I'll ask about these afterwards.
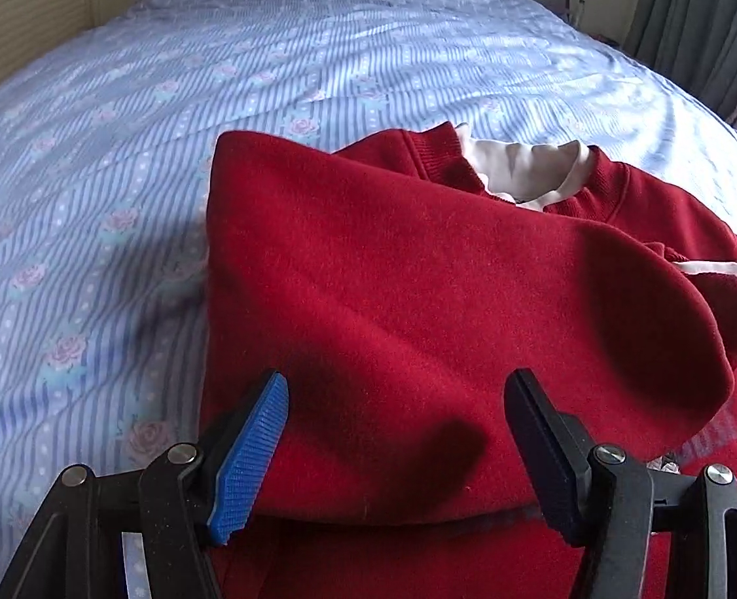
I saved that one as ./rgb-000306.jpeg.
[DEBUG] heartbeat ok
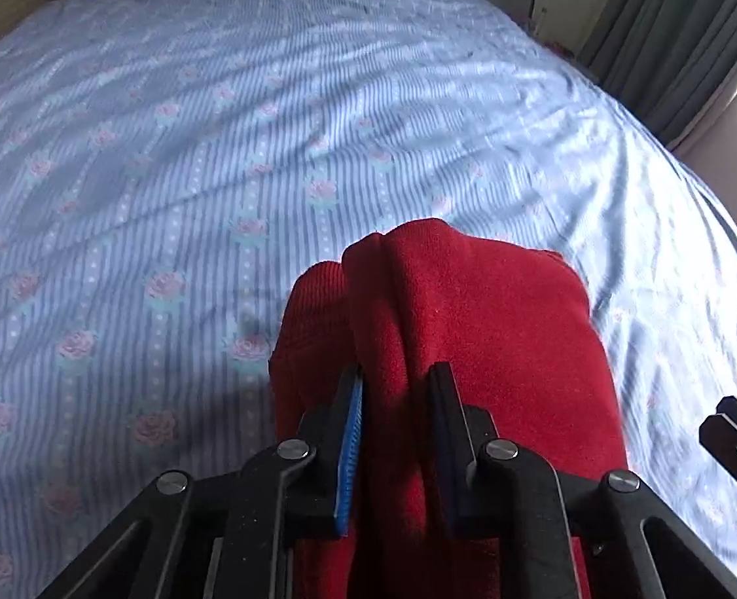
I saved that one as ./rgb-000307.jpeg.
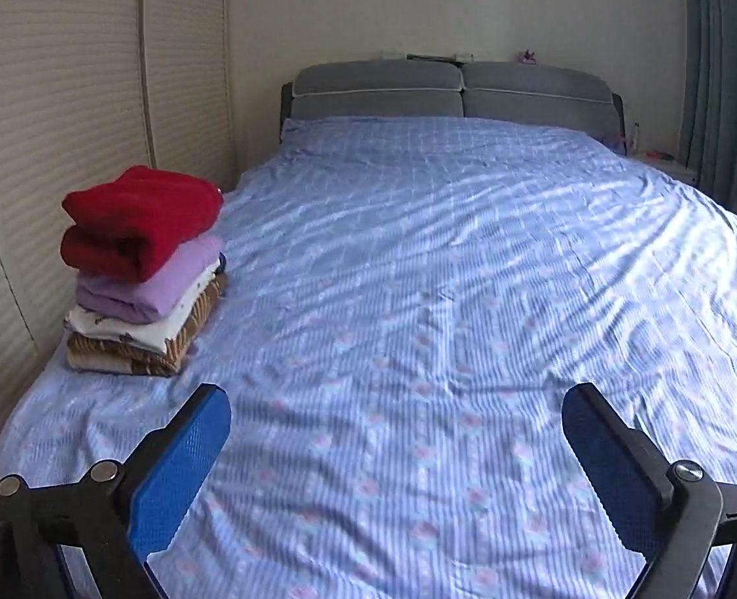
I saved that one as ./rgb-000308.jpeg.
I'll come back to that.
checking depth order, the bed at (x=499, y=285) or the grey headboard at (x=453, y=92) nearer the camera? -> the bed
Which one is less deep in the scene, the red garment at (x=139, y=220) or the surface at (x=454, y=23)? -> the red garment at (x=139, y=220)
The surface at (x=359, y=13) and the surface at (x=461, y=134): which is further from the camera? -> the surface at (x=359, y=13)
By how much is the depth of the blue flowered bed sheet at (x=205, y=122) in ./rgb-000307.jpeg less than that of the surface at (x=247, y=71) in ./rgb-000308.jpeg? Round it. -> 181cm
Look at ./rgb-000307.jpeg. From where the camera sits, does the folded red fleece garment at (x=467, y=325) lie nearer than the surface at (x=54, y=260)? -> yes
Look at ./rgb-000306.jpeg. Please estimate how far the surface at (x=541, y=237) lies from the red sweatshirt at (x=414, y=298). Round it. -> 7cm
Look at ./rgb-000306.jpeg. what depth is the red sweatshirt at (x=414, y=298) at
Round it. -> 14cm
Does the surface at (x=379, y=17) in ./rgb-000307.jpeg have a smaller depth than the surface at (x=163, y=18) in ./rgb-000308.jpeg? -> yes
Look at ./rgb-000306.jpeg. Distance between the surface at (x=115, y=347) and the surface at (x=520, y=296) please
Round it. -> 17cm
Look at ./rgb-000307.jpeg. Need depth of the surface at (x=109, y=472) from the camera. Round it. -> 16cm
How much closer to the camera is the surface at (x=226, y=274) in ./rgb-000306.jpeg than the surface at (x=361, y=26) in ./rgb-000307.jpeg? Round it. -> 47cm
